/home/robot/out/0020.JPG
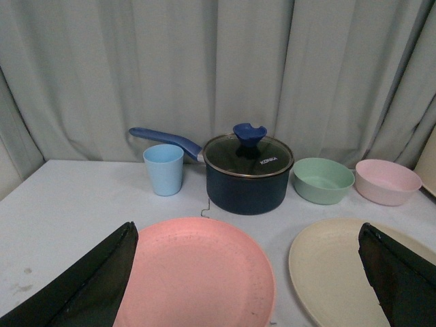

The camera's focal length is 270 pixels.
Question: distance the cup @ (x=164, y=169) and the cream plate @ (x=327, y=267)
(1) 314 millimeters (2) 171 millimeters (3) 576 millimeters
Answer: 1

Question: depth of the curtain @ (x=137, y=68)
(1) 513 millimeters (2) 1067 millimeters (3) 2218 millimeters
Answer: 1

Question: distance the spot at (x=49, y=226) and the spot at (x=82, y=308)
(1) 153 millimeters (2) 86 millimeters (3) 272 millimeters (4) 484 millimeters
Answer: 4

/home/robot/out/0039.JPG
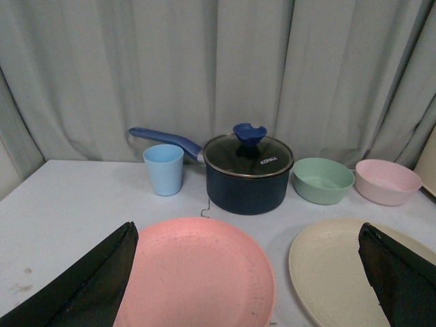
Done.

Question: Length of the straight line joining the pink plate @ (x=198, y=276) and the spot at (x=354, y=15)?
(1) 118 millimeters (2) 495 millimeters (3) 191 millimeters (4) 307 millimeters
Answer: 2

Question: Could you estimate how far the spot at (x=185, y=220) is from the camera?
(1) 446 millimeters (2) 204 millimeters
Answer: 1

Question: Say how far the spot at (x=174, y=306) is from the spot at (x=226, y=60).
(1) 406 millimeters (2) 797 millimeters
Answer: 1

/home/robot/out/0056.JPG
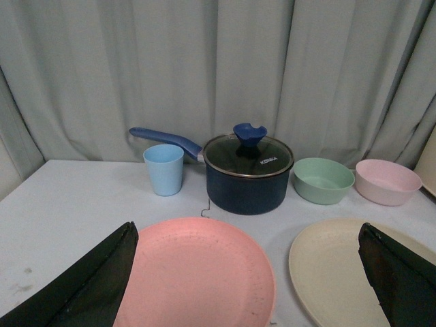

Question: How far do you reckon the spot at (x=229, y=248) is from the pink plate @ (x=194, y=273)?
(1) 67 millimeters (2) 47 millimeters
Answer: 1

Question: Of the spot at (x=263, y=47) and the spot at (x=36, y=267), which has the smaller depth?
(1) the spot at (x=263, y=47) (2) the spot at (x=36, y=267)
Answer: 2

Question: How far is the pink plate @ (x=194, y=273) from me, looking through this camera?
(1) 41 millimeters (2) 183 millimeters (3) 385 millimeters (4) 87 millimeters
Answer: 3

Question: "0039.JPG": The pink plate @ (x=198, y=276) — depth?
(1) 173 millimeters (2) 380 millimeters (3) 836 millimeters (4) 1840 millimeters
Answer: 2

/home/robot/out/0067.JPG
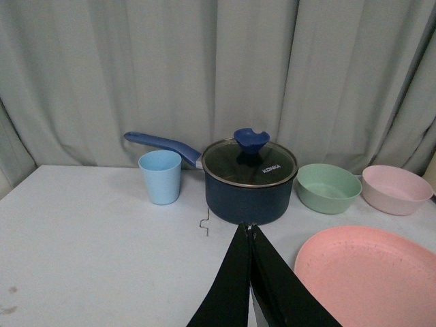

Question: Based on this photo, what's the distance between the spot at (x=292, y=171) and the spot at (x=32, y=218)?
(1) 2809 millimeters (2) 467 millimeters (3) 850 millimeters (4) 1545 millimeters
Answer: 2

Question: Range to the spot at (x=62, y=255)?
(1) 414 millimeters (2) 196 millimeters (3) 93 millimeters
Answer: 1

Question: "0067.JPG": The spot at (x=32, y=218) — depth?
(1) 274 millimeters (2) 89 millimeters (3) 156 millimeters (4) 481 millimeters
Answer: 4

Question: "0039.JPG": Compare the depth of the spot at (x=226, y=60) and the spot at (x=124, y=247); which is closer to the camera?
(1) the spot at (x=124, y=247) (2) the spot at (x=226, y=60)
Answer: 1

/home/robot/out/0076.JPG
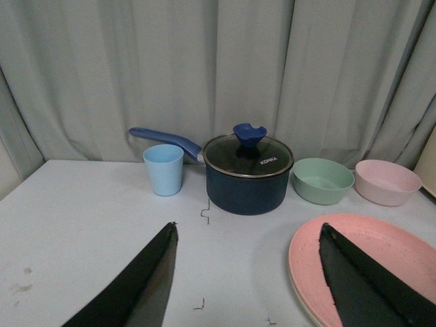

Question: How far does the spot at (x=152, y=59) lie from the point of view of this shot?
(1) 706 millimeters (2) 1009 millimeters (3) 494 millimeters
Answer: 3

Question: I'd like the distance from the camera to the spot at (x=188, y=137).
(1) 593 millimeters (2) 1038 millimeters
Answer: 1

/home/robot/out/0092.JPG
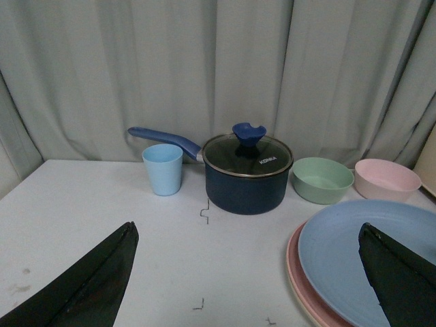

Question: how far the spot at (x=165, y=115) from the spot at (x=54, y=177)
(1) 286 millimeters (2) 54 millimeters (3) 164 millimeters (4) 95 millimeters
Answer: 1

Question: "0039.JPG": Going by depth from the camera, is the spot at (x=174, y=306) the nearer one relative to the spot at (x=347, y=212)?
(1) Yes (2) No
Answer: 1

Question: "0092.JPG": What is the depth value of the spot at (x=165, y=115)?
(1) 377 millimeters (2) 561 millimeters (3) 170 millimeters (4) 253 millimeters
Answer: 2

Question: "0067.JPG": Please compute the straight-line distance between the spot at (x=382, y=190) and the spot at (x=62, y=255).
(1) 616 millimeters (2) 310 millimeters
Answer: 1

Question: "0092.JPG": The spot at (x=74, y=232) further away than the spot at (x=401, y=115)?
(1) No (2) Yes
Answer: 1

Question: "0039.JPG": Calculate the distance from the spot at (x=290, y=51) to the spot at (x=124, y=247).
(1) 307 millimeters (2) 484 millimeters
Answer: 2

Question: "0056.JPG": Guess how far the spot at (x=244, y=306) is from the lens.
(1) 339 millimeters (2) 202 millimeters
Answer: 1

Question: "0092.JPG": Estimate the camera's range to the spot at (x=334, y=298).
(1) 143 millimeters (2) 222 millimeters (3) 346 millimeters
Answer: 3

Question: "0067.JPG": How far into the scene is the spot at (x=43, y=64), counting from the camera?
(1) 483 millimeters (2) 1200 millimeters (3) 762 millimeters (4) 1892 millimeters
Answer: 1

